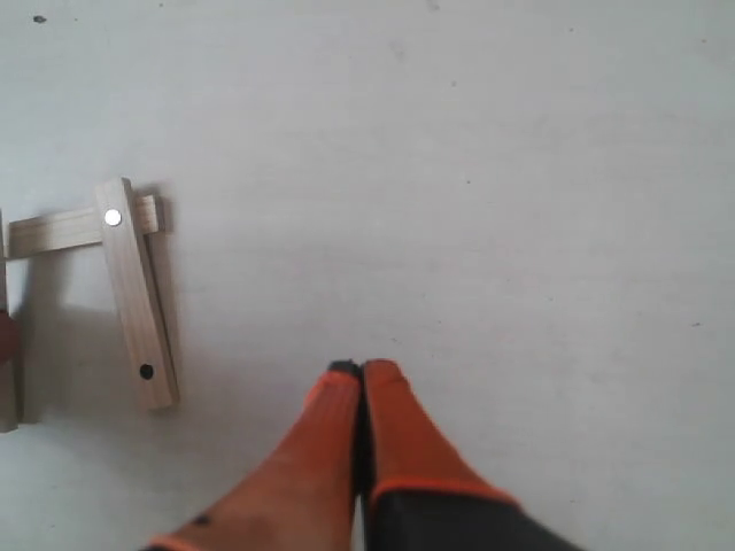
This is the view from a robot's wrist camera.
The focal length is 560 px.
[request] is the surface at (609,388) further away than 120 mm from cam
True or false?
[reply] true
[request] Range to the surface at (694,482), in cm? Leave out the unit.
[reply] 22.4
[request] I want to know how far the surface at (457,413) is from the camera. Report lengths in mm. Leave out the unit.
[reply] 244
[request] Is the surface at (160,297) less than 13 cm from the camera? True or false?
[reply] false
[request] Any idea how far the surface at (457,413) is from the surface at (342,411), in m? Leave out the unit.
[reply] 0.163
